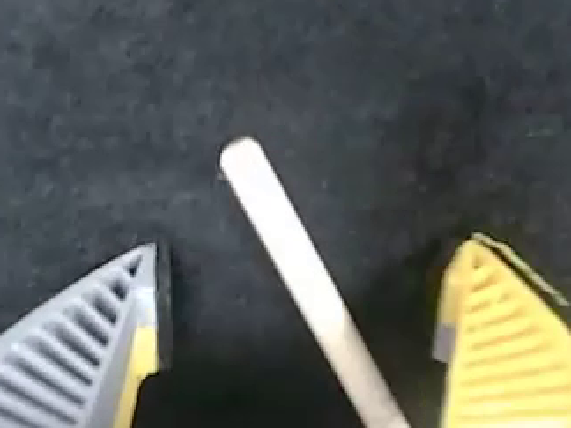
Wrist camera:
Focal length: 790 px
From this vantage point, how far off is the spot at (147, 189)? That's 11.3 cm.
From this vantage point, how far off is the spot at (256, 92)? That's 11.0 cm.
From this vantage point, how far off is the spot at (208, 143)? That's 11.2 cm.
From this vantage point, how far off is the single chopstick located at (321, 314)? That's 12.3 cm.
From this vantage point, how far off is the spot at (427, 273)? That's 12.3 cm.
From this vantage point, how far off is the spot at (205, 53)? That's 10.7 cm.
